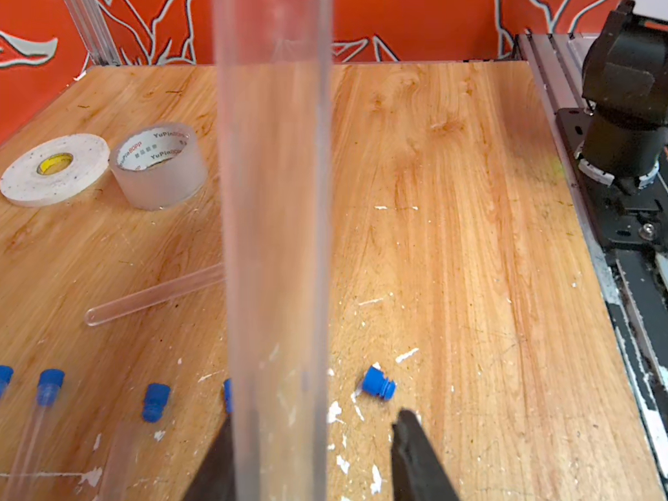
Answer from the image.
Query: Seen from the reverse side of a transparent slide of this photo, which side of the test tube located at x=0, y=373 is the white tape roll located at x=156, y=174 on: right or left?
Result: left
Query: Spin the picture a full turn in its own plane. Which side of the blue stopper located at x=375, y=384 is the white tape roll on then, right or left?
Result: left
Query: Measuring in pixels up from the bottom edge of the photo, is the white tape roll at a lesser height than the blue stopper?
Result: no
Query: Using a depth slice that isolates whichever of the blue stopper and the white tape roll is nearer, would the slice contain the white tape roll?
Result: no
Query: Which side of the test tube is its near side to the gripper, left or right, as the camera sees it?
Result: right
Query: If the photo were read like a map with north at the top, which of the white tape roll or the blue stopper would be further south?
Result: the blue stopper
